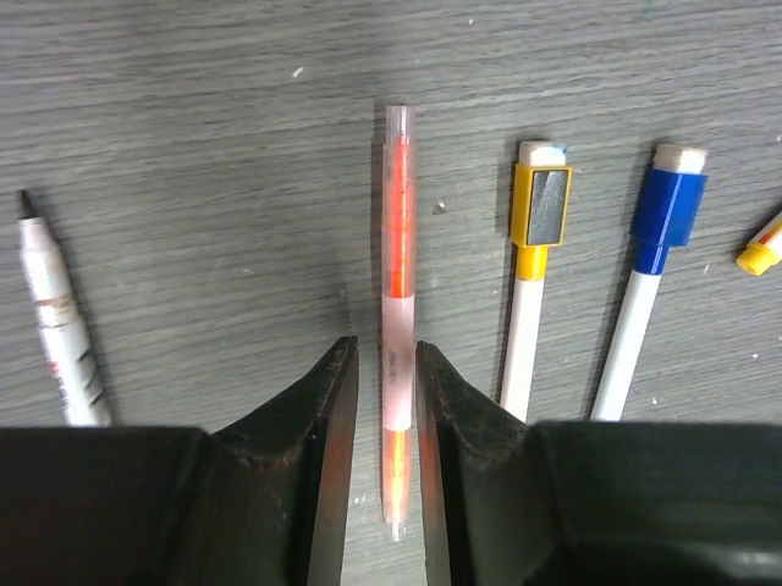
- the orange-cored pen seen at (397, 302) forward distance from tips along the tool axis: 8 mm
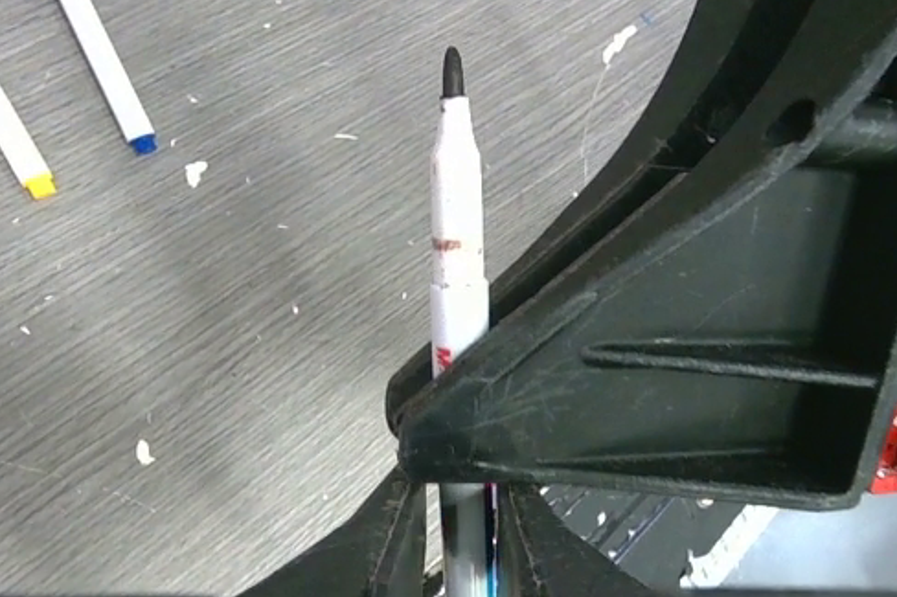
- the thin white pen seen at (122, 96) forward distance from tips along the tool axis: 159 mm
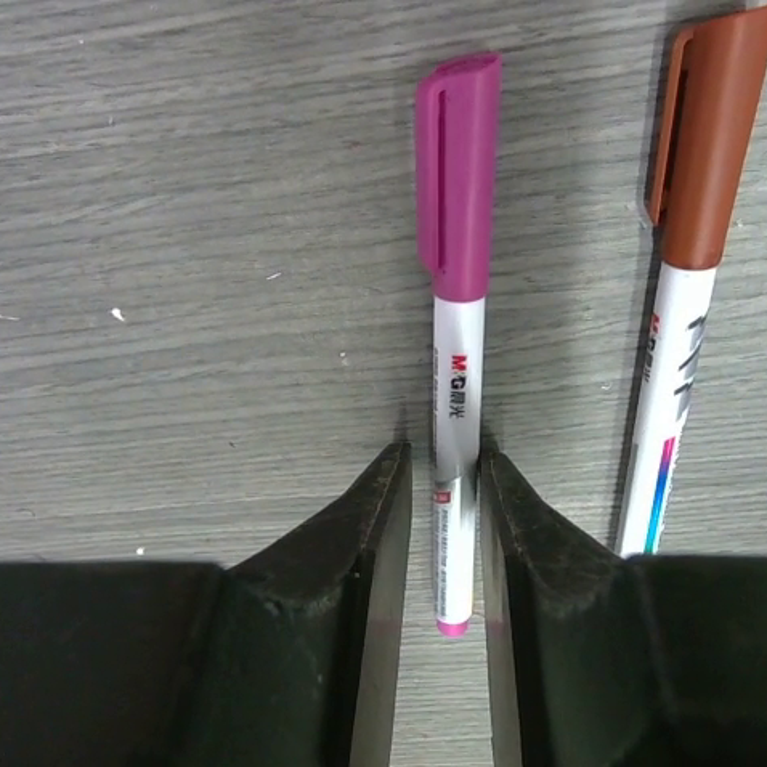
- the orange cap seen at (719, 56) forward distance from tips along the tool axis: 20 mm
